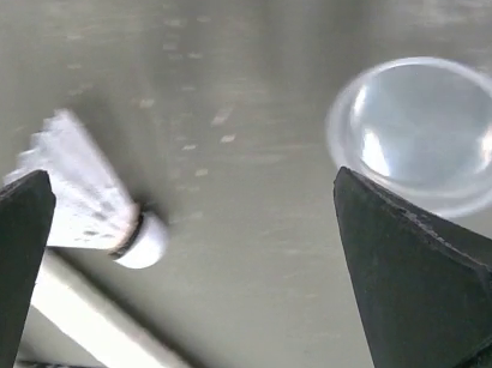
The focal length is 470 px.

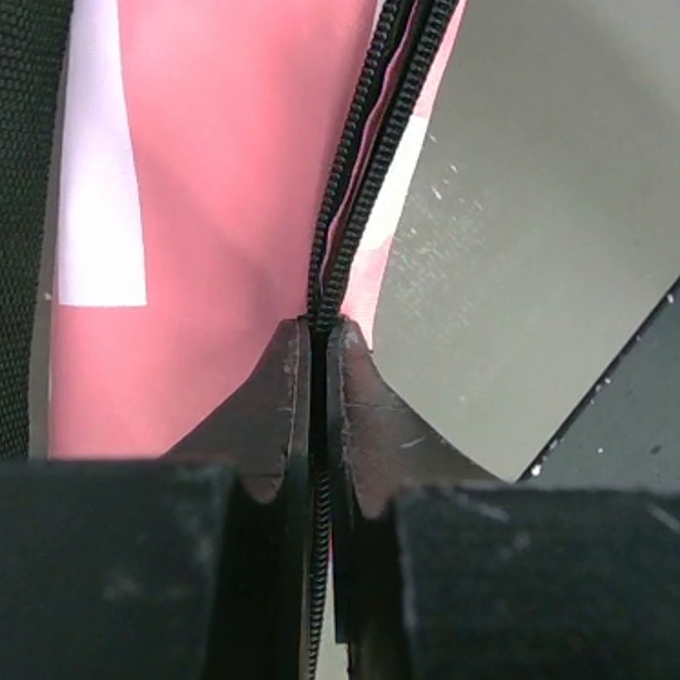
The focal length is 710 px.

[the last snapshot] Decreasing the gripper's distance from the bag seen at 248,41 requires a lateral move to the left.
